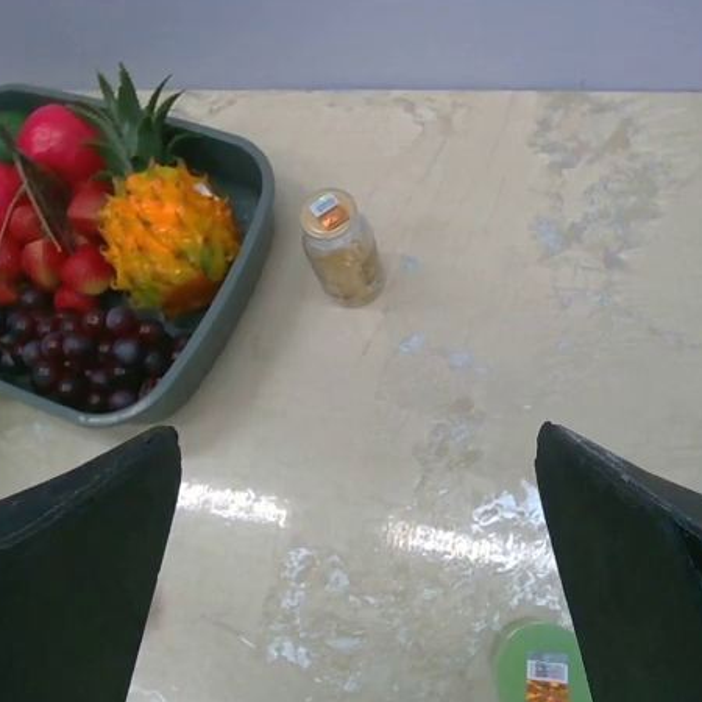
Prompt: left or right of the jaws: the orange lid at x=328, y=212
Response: left

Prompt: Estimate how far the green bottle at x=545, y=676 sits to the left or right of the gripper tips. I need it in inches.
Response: 3.3 in right

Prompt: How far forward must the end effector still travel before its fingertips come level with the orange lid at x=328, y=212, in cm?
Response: 25.5 cm

